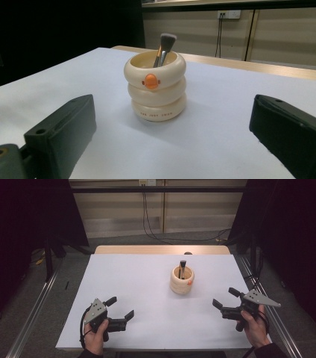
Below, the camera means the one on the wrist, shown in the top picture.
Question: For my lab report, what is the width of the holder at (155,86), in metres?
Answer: 0.094 metres

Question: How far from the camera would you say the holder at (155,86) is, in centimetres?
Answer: 23.0 centimetres

